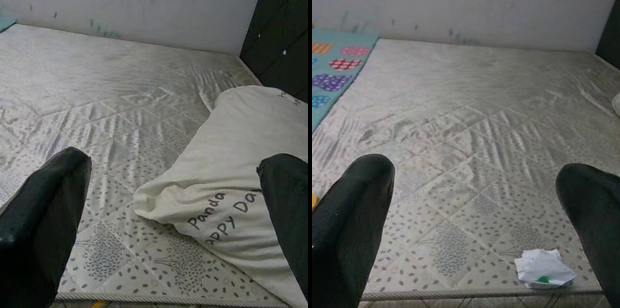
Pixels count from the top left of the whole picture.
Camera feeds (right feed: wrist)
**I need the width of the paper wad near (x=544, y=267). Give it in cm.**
Best guess: 8.4 centimetres.

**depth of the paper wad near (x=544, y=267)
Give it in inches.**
17.1 inches.

